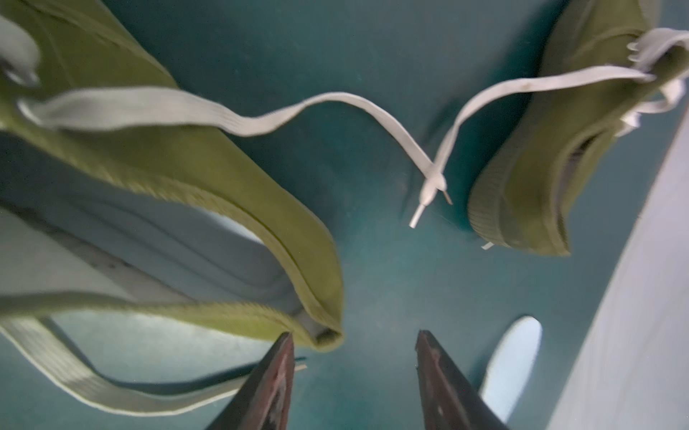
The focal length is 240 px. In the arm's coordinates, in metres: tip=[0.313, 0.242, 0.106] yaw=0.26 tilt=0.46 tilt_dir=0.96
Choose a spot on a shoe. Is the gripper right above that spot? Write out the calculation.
Shoe: at (529, 184)
Spot straight below the gripper: (303, 261)
Gap right in the picture ~ 0.170 m
Gap up in the picture ~ 0.055 m
Picture right, in the arm's axes = (cos(yaw), sin(yaw)) = (cos(0.26), sin(0.26)) = (0.966, 0.257)
Picture up, in the arm's axes = (-sin(yaw), cos(yaw)) = (-0.257, 0.966)
Move = gap right * picture right + gap up * picture up = 0.170 * (0.966, 0.257) + 0.055 * (-0.257, 0.966) = (0.150, 0.097) m
Goal = tip + move = (0.313, 0.242) + (0.150, 0.097) = (0.463, 0.339) m
Length of the move = sqrt(0.150**2 + 0.097**2) = 0.179 m
Lined up (within 0.02 m)? 0.179 >= 0.02, so no
